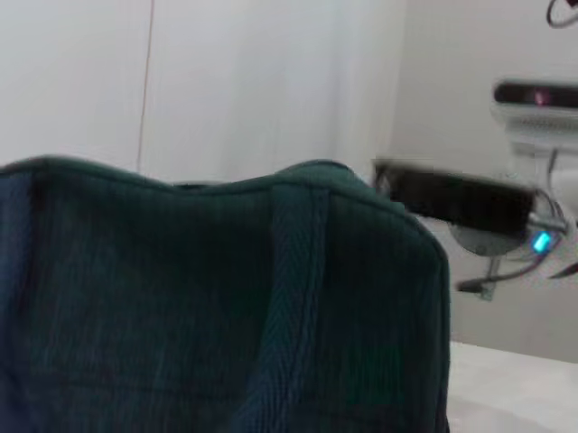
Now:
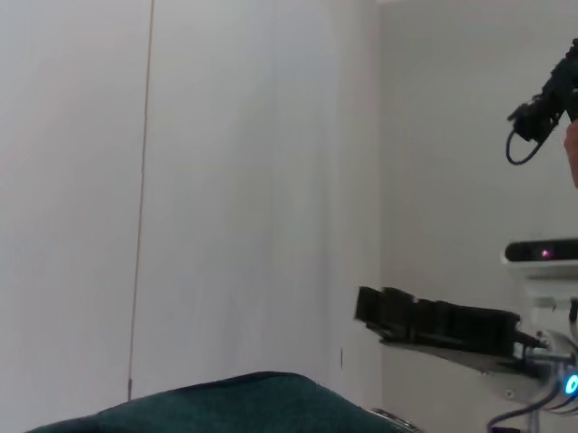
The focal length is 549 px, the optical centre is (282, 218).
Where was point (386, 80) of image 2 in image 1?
out of view
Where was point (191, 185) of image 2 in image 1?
[203, 29]
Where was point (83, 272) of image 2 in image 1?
[93, 102]
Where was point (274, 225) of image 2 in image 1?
[286, 85]
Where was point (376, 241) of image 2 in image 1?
[390, 117]
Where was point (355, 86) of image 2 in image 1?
out of view
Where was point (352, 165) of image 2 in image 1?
[374, 33]
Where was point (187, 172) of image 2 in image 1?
[199, 14]
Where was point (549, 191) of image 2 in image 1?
[574, 77]
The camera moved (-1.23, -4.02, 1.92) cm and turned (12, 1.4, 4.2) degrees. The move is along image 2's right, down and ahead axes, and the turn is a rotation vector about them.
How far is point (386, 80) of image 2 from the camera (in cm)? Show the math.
Same point in image 1: out of view, so can't triangulate
Estimated depth ≈ 178.4 cm
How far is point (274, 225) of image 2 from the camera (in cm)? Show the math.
Same point in image 1: (286, 85)
Lens distortion: small
Corrected for the turn = (286, 85) rotated by (-12, -1.4, -4.2) degrees = (267, 203)
Disparity in y = 203 - 225 = -22 px
Pixels from centre = 203 - 218 = -15 px
Depth = (focal length * move down - pixels from centre * move ahead) / disparity = (549 * (-4.02) - (-15) * 1.92) / (-22) = (-2206.98 - (-28.8)) / (-22) = -2178.18 / (-22) = 99.0 cm
